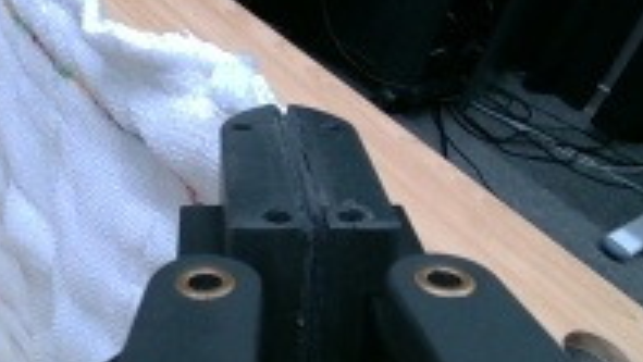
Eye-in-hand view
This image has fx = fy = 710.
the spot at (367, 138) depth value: 63.3 cm.
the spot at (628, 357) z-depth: 52.8 cm.
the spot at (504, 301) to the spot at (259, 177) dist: 3.3 cm.
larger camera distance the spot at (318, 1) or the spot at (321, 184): The spot at (318, 1).
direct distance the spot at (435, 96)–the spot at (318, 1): 41.7 cm.
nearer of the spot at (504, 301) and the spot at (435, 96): The spot at (504, 301).
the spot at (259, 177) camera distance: 8.9 cm.
